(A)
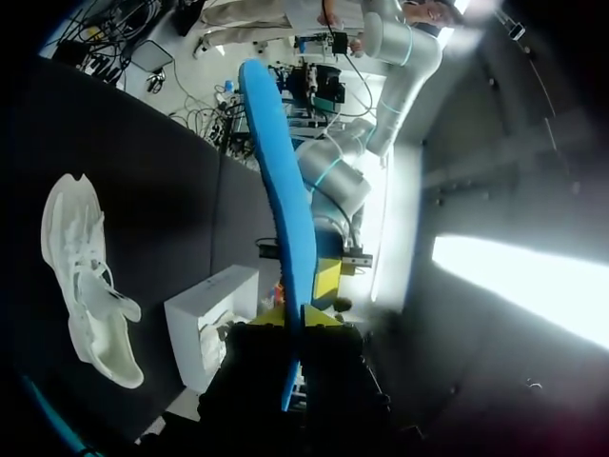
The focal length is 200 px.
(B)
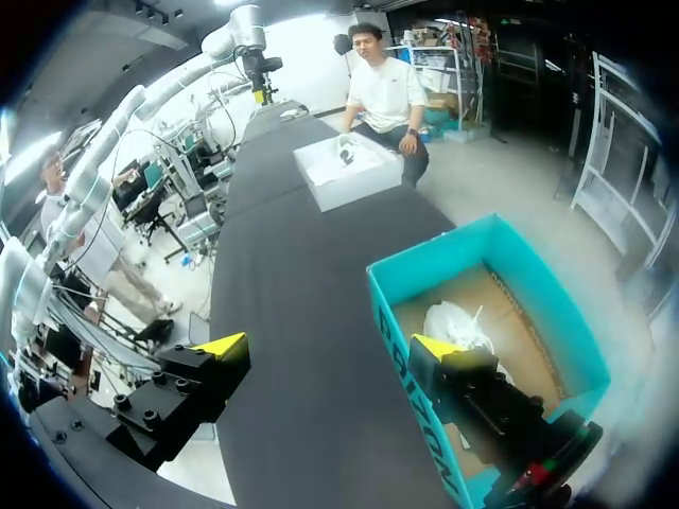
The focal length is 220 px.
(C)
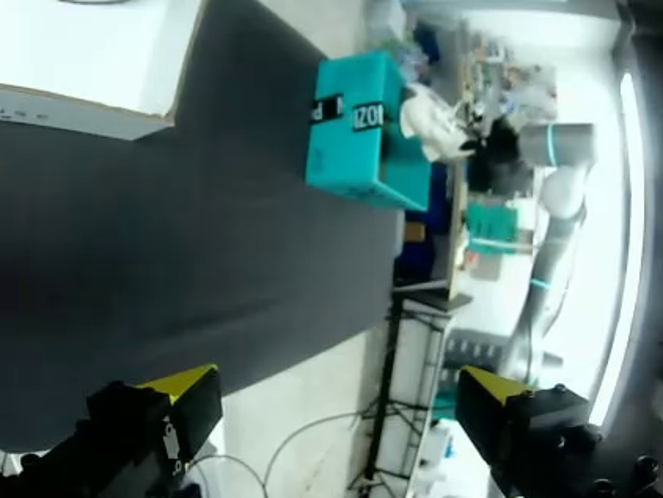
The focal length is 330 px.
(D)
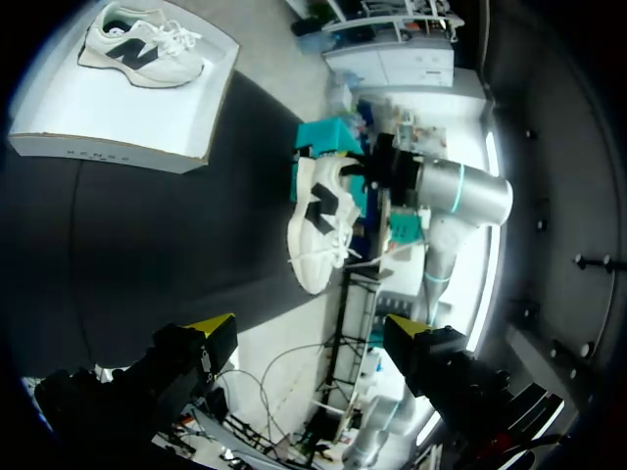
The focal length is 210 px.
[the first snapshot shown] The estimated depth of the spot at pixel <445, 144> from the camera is 2.82 m.
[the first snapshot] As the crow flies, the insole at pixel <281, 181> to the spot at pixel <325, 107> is 2.40 m.
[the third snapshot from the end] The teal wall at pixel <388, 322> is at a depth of 0.29 m.
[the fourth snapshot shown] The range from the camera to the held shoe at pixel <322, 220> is 0.37 m.
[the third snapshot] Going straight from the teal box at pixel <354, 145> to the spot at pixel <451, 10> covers 3.20 m.
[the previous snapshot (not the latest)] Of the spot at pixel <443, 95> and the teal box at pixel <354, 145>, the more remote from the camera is the spot at pixel <443, 95>.
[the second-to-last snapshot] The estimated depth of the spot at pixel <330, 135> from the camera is 0.63 m.
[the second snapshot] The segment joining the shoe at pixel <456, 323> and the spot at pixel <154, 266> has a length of 3.11 m.
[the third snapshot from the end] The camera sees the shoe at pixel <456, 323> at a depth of 0.30 m.
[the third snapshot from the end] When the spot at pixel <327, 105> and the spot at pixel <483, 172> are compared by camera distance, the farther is the spot at pixel <327, 105>.
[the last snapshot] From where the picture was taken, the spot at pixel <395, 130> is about 2.76 m away.
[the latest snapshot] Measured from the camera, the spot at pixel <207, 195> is 0.40 m away.
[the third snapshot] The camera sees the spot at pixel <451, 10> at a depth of 2.58 m.
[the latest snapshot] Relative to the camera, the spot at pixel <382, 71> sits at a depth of 2.16 m.
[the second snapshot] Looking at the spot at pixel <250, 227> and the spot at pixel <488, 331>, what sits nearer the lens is the spot at pixel <488, 331>.
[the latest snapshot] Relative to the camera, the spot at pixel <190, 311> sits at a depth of 0.38 m.
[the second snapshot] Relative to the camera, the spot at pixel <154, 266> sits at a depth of 2.20 m.
